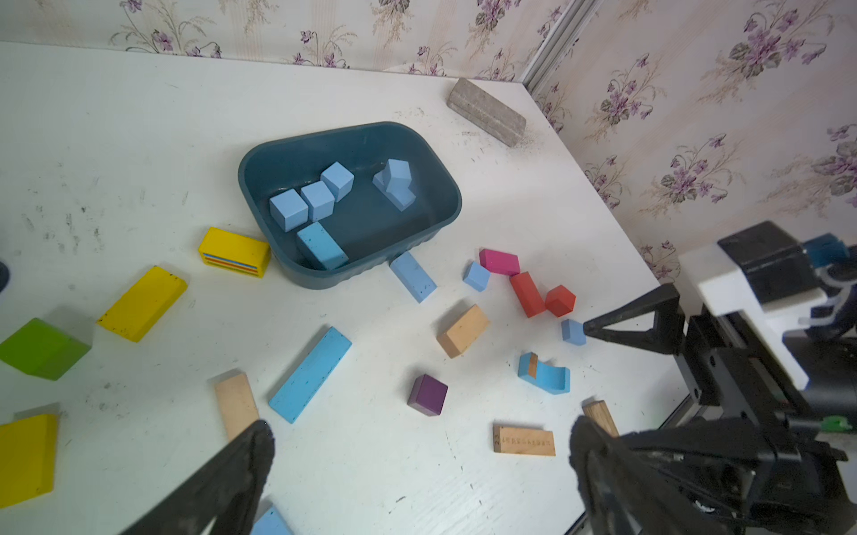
How far is the long blue brick located at 293,396 in front of your fingers, counting only the gripper's forward direction?
1: 5.3 in
2: 8.0 in
=> 1
How far is it from the fingertips to the purple block located at 430,391?
1: 9.1 in
2: 4.7 in
=> 1
fingertips to the pink block located at 501,262, forward component along the tool axis only?
1: 13.3 in
2: 23.0 in
=> 1
How far must the arm move sideways so the gripper is aligned with the pink block located at 501,262?
1: 4.6 in right
2: 4.6 in left
=> 1
Lateral shift needed to align the end effector with the long blue brick located at 293,396?
1: 4.8 in right
2: 4.8 in left
=> 2
